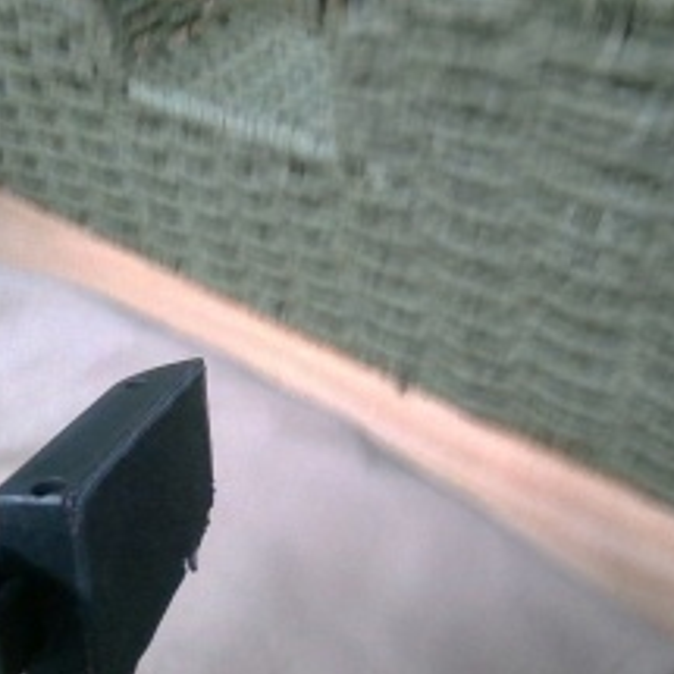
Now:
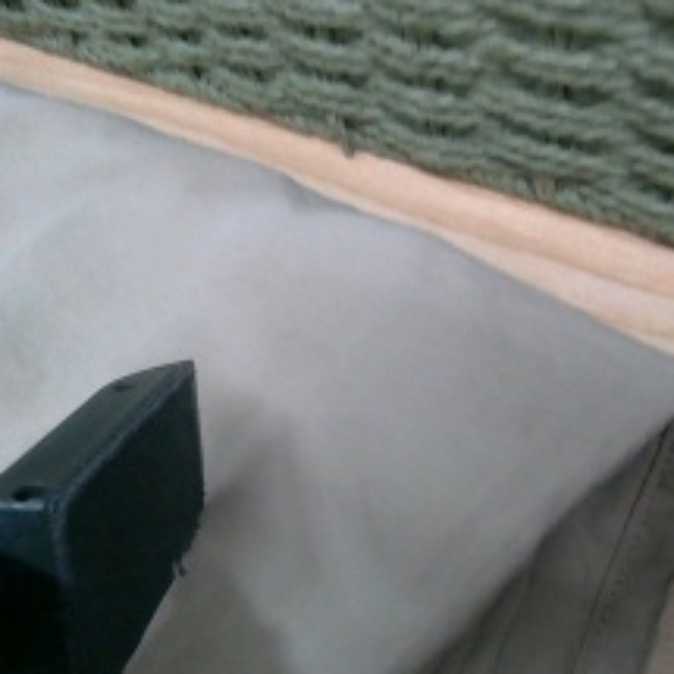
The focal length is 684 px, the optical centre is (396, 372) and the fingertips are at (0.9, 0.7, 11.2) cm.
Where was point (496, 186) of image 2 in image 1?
[522, 437]
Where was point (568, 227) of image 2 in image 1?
[576, 482]
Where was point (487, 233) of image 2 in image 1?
[512, 477]
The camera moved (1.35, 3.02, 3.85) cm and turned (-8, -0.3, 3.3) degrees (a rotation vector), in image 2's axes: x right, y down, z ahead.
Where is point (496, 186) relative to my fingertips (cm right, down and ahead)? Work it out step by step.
In image 1: (522, 437)
Lens distortion: small
Corrected for the turn = (522, 437) rotated by (8, 0.3, -3.3) degrees = (526, 334)
Disparity in y = 334 - 186 = 148 px
Pixels from centre = 334 - 372 = -38 px
Depth = (focal length * move down - pixels from centre * move ahead) / disparity = (684 * 3.02 - (-38) * 3.85) / 148 = (2065.68 - (-146.3)) / 148 = 2211.98 / 148 = 14.9 cm
Right of the camera = (x - centre x) * depth / focal length = (496 - 396) * 14.9 / 684 = 2.2 cm
Down from the camera = (y - centre y) * depth / focal length = (186 - 372) * 14.9 / 684 = -4.1 cm
Offset = (right, down, depth) - fingertips = (2.2, -4.1, 14.9) - (0.9, 0.7, 11.2) = (1.3, -4.8, 3.7) cm
Between the fingers? no
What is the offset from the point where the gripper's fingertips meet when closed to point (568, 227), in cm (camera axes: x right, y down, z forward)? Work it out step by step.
In image 1: (576, 482)
Lens distortion: small
Corrected for the turn = (576, 482) rotated by (8, 0.3, -3.3) degrees = (581, 375)
Disparity in y = 375 - 227 = 148 px
Pixels from centre = 375 - 372 = 3 px
Depth = (focal length * move down - pixels from centre * move ahead) / disparity = (684 * 3.02 - 3 * 3.85) / 148 = (2065.68 - 11.55) / 148 = 2054.13 / 148 = 13.9 cm
Right of the camera = (x - centre x) * depth / focal length = (568 - 396) * 13.9 / 684 = 3.5 cm
Down from the camera = (y - centre y) * depth / focal length = (227 - 372) * 13.9 / 684 = -2.9 cm
Offset = (right, down, depth) - fingertips = (3.5, -2.9, 13.9) - (0.9, 0.7, 11.2) = (2.6, -3.6, 2.7) cm
Between the fingers? no
